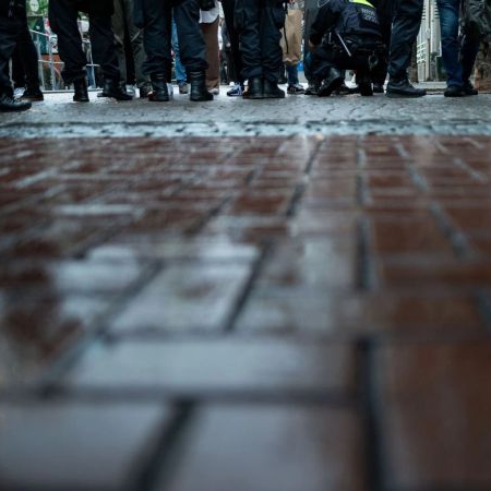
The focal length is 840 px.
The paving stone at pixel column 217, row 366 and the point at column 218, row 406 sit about 5.6 cm from each other.
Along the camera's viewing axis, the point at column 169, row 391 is 57.4 cm out.
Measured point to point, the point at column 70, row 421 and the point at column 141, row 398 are 4.8 cm apart.
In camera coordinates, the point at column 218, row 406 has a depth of 55.5 cm.
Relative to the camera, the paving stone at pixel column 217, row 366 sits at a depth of 60.7 cm.
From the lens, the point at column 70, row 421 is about 54.3 cm away.
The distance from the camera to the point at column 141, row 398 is 56.6 cm.
